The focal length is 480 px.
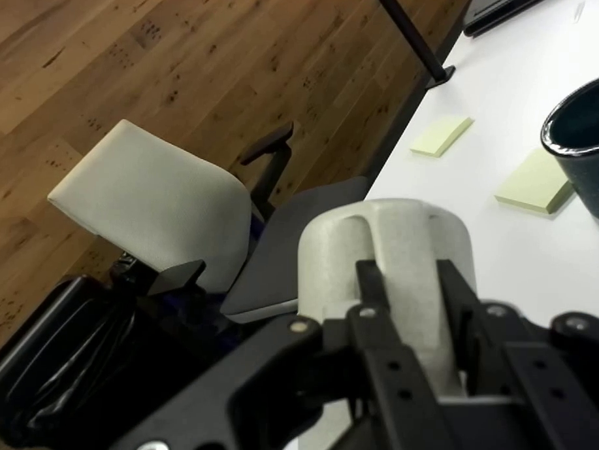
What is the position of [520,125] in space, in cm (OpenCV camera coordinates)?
(28.7, -12.9, 61.0)

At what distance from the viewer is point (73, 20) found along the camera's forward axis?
2.046 metres

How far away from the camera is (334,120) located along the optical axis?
2.863 meters

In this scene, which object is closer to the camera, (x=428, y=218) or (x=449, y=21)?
(x=428, y=218)

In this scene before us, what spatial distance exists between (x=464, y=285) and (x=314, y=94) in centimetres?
272.9

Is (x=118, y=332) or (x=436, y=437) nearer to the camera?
(x=436, y=437)

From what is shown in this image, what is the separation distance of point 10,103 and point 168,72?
668 mm

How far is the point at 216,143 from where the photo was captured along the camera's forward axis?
2.374 m

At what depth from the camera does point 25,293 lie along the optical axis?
1.819m

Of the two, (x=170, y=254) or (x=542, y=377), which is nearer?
(x=542, y=377)

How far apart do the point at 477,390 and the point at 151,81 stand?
7.624 ft

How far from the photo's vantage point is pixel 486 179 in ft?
1.895

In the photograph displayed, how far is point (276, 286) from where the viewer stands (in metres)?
1.375

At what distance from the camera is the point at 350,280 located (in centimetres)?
16.1

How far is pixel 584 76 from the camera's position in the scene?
0.592m

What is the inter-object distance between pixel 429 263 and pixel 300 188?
2536 millimetres

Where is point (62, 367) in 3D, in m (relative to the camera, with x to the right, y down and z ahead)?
(-0.713, 0.431, 1.475)

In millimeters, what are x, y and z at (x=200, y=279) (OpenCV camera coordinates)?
(-318, 177, 1566)

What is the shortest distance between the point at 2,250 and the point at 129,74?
0.905 meters

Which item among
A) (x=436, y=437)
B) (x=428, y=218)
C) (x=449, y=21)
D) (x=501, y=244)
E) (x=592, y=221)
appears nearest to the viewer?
(x=436, y=437)

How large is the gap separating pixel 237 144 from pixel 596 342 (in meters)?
2.400

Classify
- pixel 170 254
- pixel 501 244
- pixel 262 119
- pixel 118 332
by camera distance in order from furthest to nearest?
pixel 262 119
pixel 118 332
pixel 170 254
pixel 501 244

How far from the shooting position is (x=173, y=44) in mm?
2295
